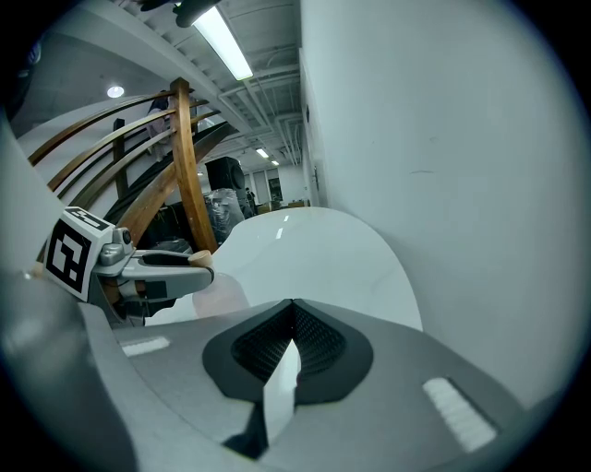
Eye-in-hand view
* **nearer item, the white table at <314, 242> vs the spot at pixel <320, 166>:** The white table at <314, 242>
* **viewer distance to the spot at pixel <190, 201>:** 1.04 metres
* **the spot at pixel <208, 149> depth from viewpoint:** 1.40 metres
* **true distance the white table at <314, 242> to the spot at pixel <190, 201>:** 1.19 metres
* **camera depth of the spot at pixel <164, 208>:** 1.23 metres
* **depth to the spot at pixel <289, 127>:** 2.27 metres
